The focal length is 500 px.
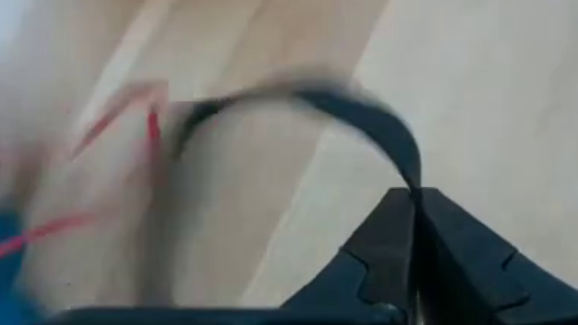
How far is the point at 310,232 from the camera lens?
18.3 cm

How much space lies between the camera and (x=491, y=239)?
0.249 ft

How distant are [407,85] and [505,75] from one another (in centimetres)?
3.7

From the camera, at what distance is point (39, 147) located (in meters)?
0.213

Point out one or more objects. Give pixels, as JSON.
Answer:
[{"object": "black rubber band", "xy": [311, 100]}]

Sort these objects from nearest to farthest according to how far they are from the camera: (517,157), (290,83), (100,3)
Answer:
(517,157) → (290,83) → (100,3)

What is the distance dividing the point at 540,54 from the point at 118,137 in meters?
0.166

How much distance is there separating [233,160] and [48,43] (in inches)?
3.77

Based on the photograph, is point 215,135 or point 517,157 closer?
point 517,157

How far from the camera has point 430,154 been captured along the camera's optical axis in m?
0.178

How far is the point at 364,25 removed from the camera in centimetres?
19.1

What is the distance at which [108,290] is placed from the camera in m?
0.198

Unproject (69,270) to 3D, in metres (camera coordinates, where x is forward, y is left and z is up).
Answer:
(0.202, 0.080, -0.039)

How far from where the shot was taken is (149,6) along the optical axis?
0.697 feet

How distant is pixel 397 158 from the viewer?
180mm

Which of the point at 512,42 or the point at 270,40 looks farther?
the point at 270,40

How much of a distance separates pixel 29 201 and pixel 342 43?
0.444 feet

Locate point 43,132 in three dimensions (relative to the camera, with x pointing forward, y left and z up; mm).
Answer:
(214, 96, 13)
